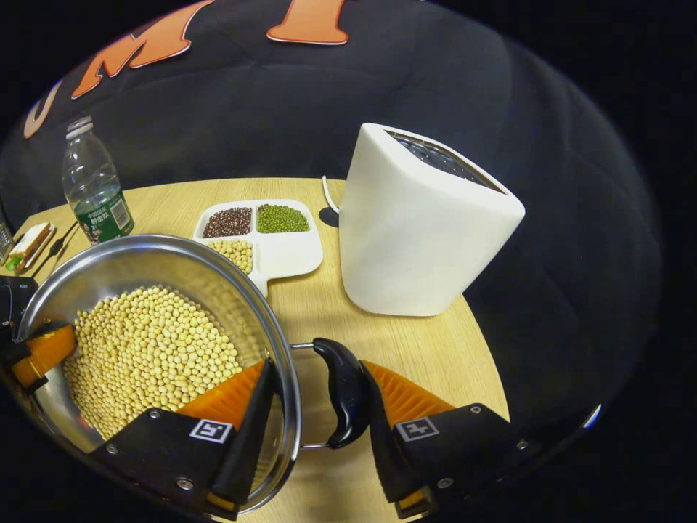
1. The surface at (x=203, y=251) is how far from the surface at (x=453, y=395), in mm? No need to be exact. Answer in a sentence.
The real-world distance between the surface at (x=453, y=395) and the surface at (x=203, y=251) is approximately 257 mm.
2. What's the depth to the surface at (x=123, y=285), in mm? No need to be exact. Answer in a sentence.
The surface at (x=123, y=285) is at a depth of 141 mm.
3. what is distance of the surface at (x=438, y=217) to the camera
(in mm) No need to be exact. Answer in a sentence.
Looking through the camera, the surface at (x=438, y=217) is about 138 mm away.
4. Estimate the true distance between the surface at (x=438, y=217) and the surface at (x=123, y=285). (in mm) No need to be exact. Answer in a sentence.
The surface at (x=438, y=217) and the surface at (x=123, y=285) are 275 mm apart.
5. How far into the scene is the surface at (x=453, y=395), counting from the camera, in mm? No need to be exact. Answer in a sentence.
The depth of the surface at (x=453, y=395) is 170 mm.
